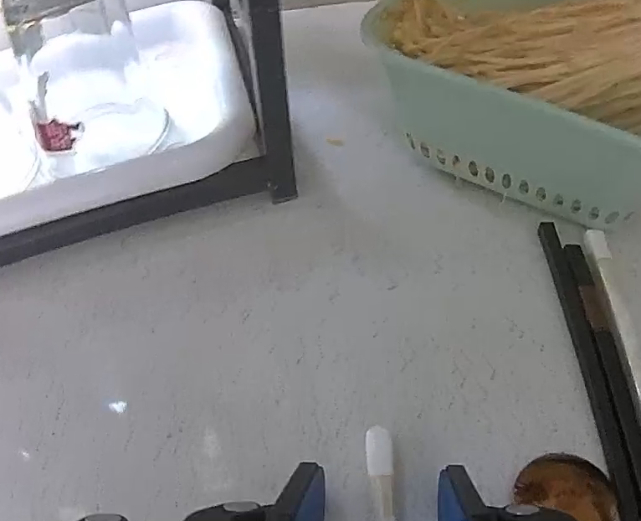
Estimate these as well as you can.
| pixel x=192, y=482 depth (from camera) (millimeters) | 173 |
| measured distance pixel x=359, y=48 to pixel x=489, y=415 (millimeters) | 223 |
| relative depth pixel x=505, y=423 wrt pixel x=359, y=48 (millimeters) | -151 |
